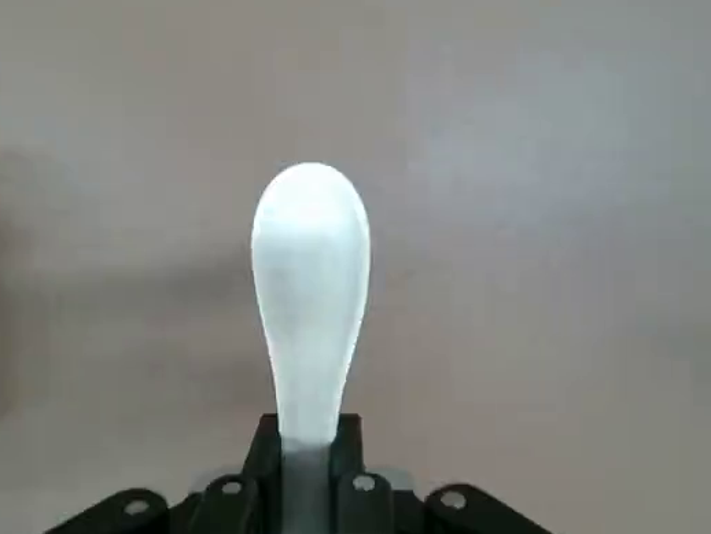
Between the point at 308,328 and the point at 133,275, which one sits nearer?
the point at 308,328

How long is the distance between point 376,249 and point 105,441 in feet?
0.849

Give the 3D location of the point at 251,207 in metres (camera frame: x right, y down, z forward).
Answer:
(-0.076, -0.043, 0.388)

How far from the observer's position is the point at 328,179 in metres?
0.135

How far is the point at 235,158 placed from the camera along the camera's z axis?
38.5cm

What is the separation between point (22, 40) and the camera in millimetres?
388

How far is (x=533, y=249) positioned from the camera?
1.244 feet

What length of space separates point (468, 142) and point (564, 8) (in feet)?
0.363

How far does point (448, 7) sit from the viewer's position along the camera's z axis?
36.6 cm

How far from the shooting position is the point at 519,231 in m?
0.379

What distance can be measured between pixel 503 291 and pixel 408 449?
13.5cm

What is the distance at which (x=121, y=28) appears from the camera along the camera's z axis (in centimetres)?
38.3

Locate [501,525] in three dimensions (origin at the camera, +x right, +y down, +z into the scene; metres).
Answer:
(0.026, 0.046, 0.096)

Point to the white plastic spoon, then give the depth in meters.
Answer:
[310, 264], 0.131 meters

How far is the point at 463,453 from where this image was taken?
395mm

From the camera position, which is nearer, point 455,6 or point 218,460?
point 455,6

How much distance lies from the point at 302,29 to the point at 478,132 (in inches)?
5.72
